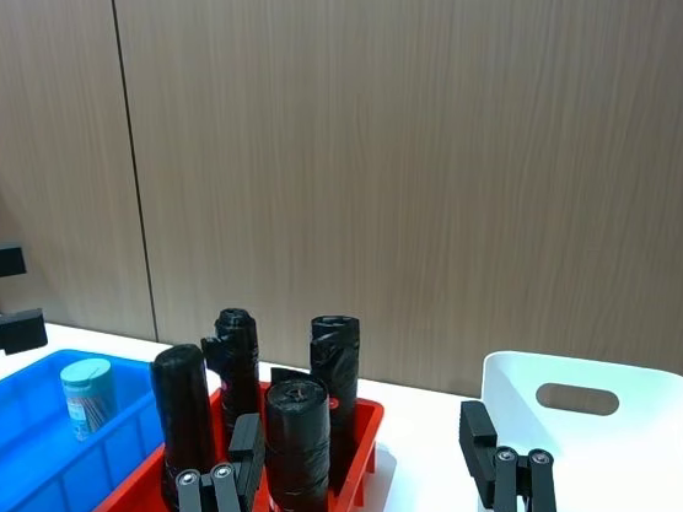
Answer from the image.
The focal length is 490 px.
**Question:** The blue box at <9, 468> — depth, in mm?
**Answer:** Estimated at 484 mm.

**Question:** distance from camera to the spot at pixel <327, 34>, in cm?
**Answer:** The depth is 54.1 cm.

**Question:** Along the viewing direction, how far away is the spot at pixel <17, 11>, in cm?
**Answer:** That's 65.6 cm.

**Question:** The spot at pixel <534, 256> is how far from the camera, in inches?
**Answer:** Somewhere near 20.7 in.

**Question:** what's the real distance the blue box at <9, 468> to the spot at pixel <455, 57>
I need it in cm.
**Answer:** Around 61.7 cm, point to point.

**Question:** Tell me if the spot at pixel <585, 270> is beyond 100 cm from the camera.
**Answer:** no

